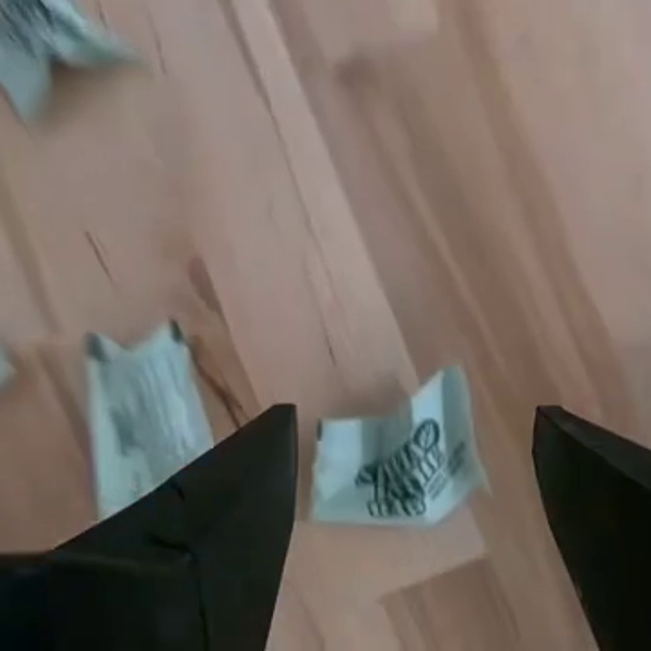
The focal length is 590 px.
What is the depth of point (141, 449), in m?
0.170
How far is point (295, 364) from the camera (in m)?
0.173
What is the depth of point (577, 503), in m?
0.087
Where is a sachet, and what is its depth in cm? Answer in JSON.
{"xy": [396, 472], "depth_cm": 16.9}
